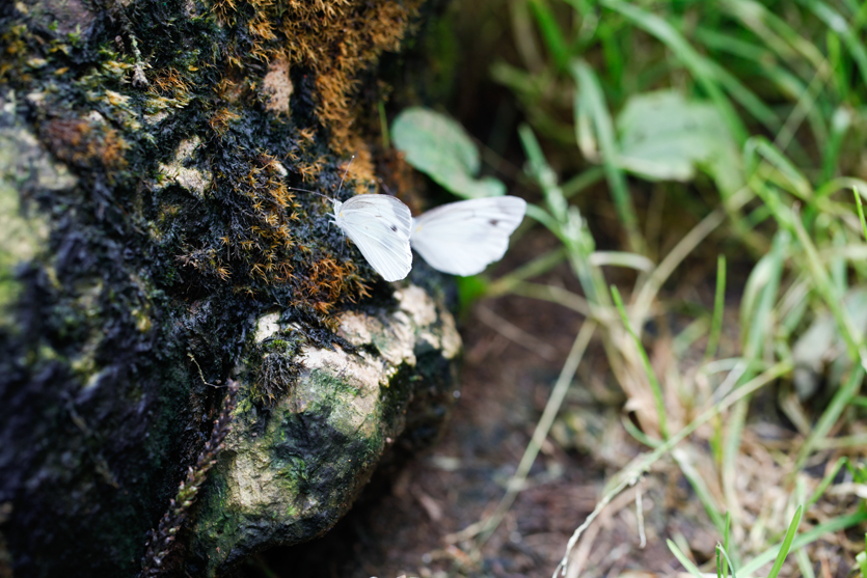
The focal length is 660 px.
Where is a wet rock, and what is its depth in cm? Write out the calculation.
Pixel: (327, 429)
Opposite edges: (192, 566), (443, 308)
Apparent size = √((443 − 192)² + (566 − 308)²) = 360 px
Real size ≈ 7.8 cm
Depth = focal length × real size / apparent size = 660 × 7.8 / 360 = 14.3 cm
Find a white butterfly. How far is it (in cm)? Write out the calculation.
Pixel: (466, 234)
Opposite edges: (416, 250), (525, 210)
Apparent size = √((525 − 416)² + (250 − 210)²) = 116 px
Real size ≈ 3.1 cm
Depth = focal length × real size / apparent size = 660 × 3.1 / 116 = 17.6 cm
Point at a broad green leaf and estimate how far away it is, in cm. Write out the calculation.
Pixel: (677, 140)
Opposite edges: (618, 117), (740, 165)
Apparent size = √((740 − 618)² + (165 − 117)²) = 131 px
Real size ≈ 4.7 cm
Depth = focal length × real size / apparent size = 660 × 4.7 / 131 = 23.7 cm
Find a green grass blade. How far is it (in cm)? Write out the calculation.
Pixel: (606, 147)
Opposite edges: (577, 60), (640, 251)
Apparent size = √((640 − 577)² + (251 − 60)²) = 201 px
Real size ≈ 7.2 cm
Depth = focal length × real size / apparent size = 660 × 7.2 / 201 = 23.6 cm
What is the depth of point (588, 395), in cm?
22.9
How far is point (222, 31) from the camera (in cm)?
14.5
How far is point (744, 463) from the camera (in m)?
0.204
